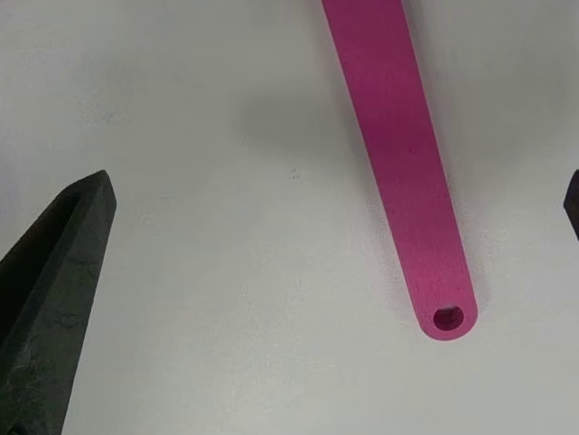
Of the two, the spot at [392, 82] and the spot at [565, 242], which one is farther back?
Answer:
the spot at [565, 242]
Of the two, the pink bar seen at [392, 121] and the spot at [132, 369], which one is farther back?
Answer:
the spot at [132, 369]
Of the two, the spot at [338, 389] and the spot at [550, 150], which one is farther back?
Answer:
the spot at [338, 389]
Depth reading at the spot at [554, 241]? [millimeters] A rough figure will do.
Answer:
170mm
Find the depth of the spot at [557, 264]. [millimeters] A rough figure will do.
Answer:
173mm
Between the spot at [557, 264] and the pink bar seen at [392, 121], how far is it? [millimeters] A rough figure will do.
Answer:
70mm
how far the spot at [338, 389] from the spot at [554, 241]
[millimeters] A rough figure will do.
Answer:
83mm
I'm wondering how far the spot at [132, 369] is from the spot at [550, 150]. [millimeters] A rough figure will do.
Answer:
144mm
